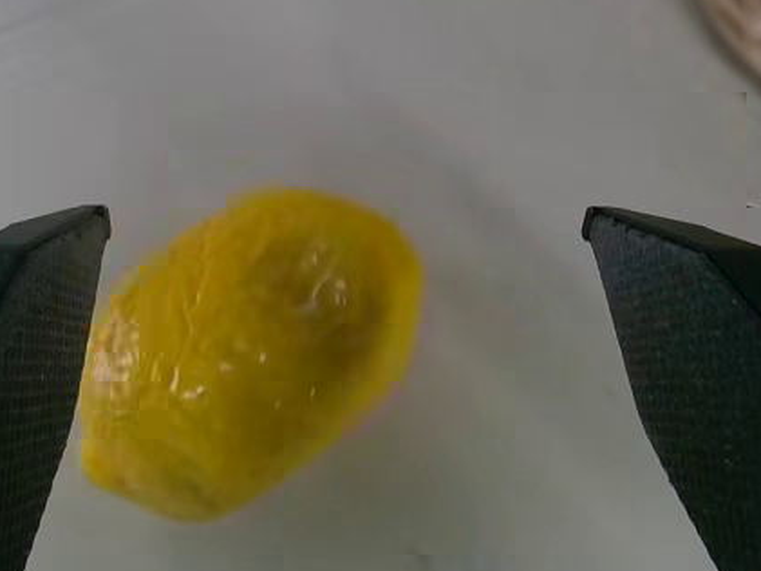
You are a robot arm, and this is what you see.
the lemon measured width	48 mm.
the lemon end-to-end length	75 mm.
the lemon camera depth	126 mm.
